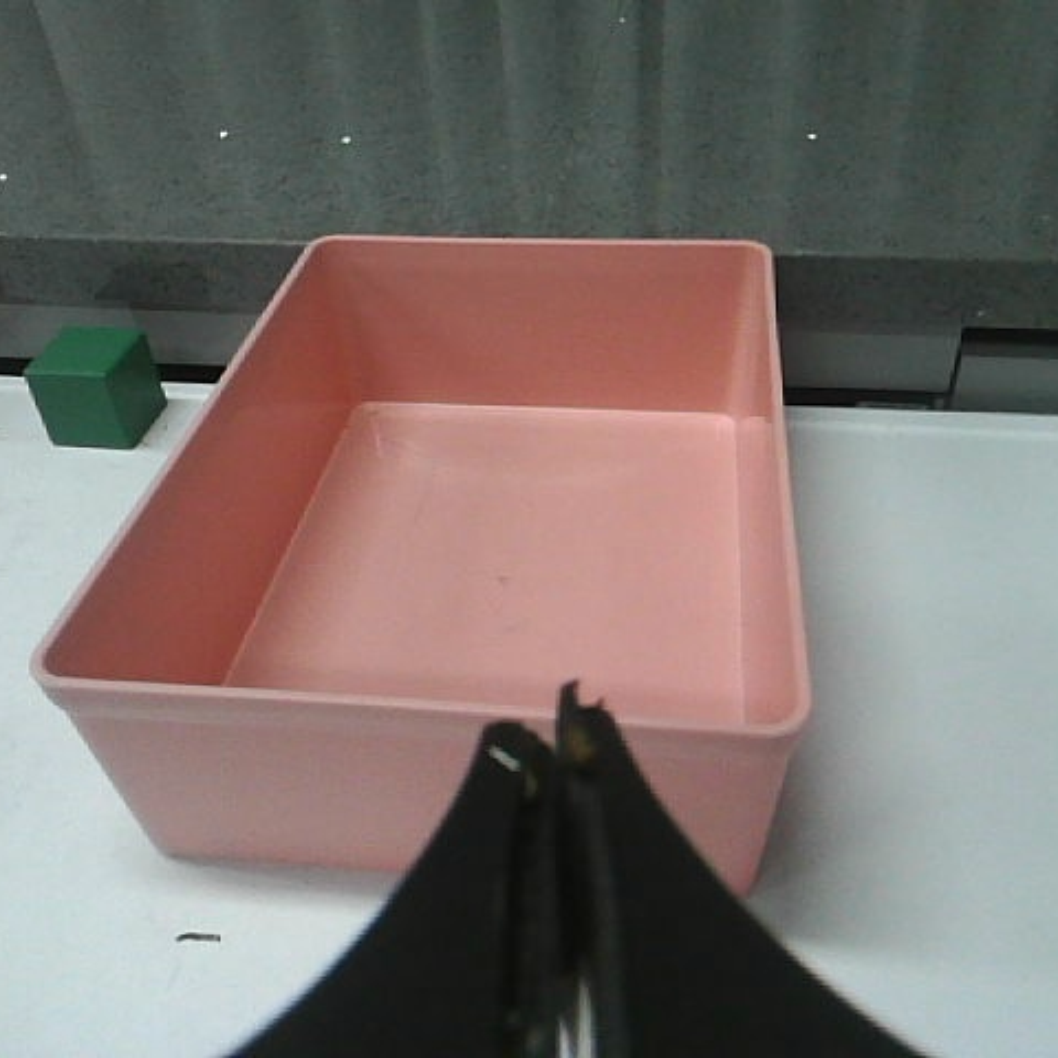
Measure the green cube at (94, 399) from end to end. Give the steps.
Actual span ~ 6.7 cm
Opposite edges: (94, 327), (94, 446)
Span in pixels = 446 - 327 = 119 px
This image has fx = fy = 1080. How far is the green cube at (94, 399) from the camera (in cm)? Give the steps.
Distance from the camera = focal length * actual span / span in pixels = 1080 * 6.7 / 119 = 60.8 cm
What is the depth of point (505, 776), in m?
0.097
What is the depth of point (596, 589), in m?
0.501
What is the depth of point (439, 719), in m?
0.323
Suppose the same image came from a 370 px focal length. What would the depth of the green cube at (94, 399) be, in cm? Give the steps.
Distance from the camera = focal length * actual span / span in pixels = 370 * 6.7 / 119 = 20.8 cm
